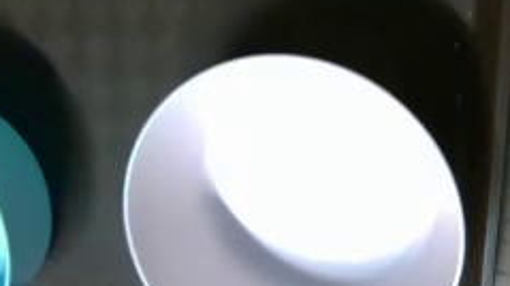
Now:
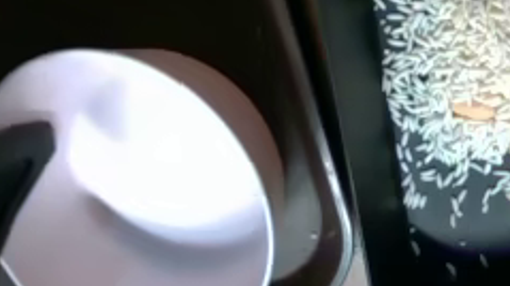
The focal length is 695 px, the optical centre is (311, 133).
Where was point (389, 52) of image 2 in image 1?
out of view
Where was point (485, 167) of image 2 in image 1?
out of view
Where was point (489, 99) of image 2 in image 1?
out of view
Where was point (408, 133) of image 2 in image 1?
out of view
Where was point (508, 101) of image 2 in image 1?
out of view
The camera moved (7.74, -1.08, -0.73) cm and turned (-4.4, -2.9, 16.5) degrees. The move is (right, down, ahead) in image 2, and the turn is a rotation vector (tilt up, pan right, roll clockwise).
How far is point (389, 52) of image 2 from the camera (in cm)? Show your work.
Same point in image 1: out of view, so can't triangulate
Depth by eye: about 25.2 cm
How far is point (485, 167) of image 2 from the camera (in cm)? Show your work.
Same point in image 1: out of view, so can't triangulate
Depth by eye: about 25.9 cm
